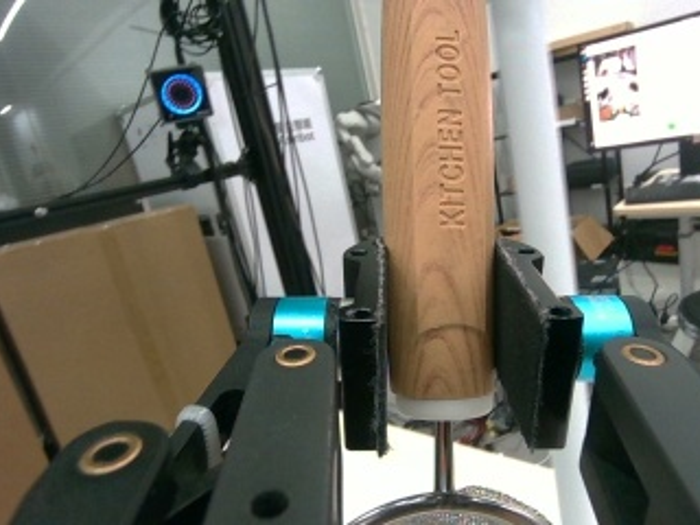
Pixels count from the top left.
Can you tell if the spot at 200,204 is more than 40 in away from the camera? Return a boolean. true
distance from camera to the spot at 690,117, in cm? I'd estimate 137.1 cm.
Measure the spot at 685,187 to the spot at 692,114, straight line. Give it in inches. About 9.3 in apart.
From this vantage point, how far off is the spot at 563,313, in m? About 0.075 m from the camera.
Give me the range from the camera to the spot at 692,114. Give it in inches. Somewhere near 53.8 in.
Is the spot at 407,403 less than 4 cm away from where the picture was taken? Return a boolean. false
